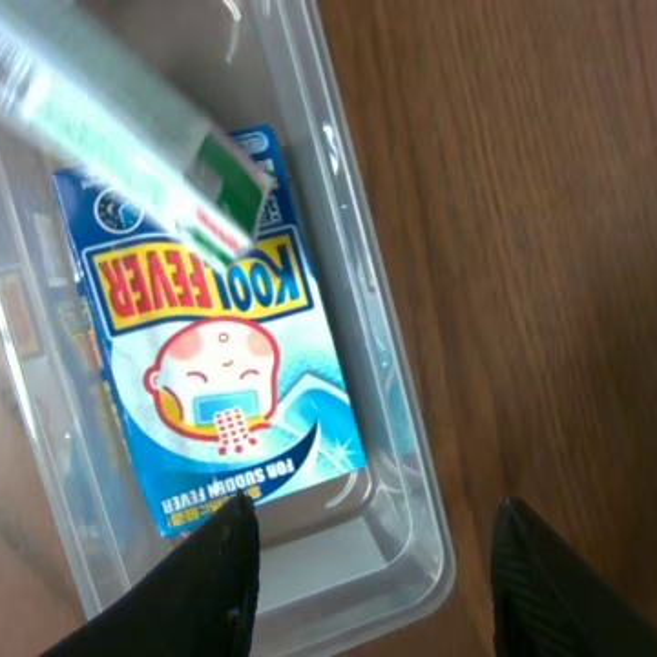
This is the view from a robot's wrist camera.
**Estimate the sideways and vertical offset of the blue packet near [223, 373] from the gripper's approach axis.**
You'd move 0.07 metres left and 0.06 metres down.

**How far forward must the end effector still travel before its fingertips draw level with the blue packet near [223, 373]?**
0.17 metres more.

